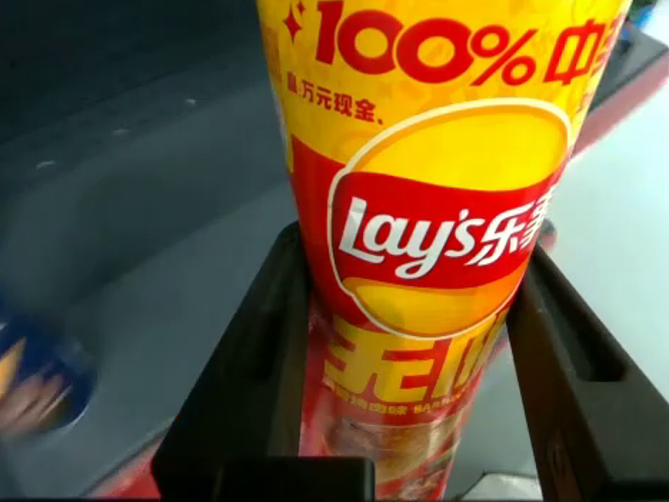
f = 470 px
What's the range from the camera to pixel (2,240), in centimetres?
45.4 centimetres.
Is pixel (22,466) more remote from the camera than pixel (193,199)? Return a boolean.
False
Now determine: pixel (36,92) or pixel (248,126), which is farther from the camera?
Pixel (248,126).
Pixel (15,219) — depth, in centimetres?
47.1 centimetres.
What is the distance between the camera and pixel (548,366), in centimetres?
8.3 centimetres.
What's the length of the vector from pixel (193,199) to pixel (248,126), in centimetres?
12.1 centimetres.
